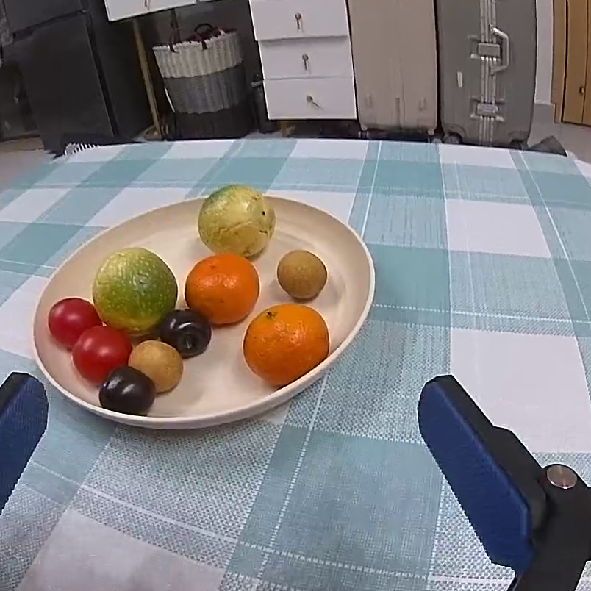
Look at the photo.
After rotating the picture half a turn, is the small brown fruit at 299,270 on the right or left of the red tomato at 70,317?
left
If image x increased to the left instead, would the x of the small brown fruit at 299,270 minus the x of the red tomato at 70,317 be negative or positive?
negative
